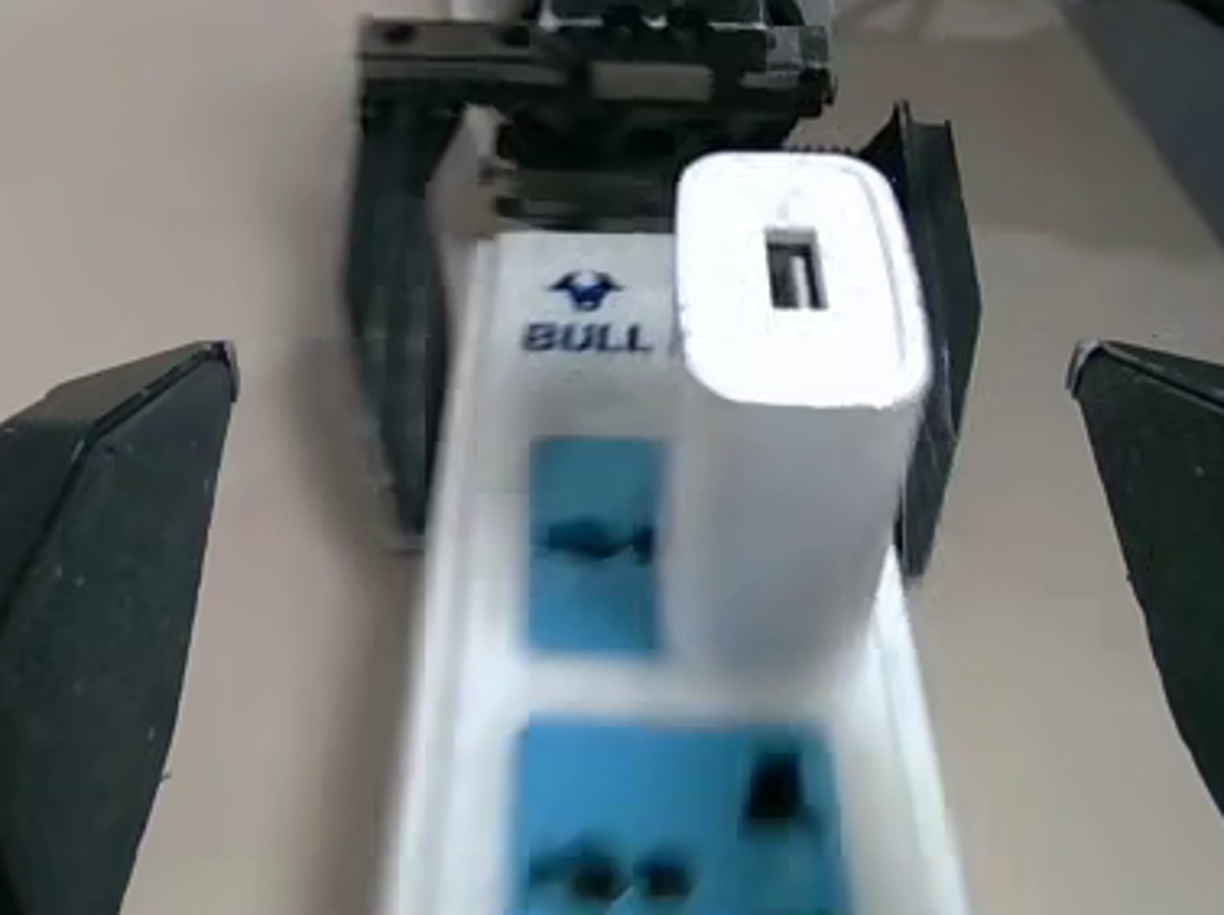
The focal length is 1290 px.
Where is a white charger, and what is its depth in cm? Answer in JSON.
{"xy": [806, 358], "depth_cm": 12.3}
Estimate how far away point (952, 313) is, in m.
0.183
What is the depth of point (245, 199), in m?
0.274
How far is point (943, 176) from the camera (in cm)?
20.1
